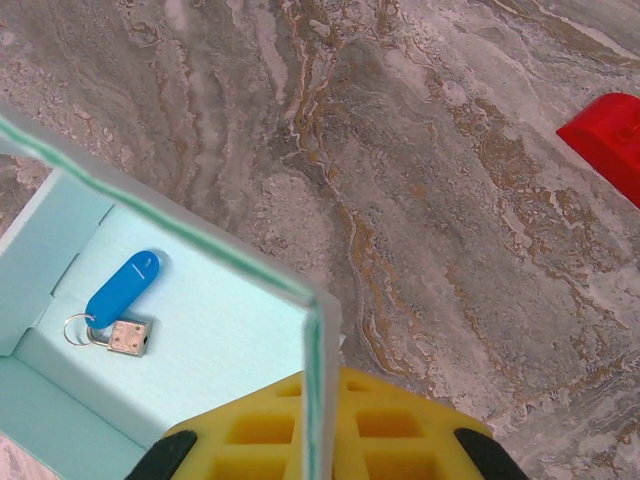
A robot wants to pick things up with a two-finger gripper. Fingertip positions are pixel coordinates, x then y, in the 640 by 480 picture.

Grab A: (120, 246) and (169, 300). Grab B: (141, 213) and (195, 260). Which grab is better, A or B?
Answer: A

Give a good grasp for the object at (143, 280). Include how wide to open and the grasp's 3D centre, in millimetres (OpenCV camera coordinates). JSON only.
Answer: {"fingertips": [[115, 247], [167, 306]], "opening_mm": 46, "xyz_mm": [-97, 19, 210]}

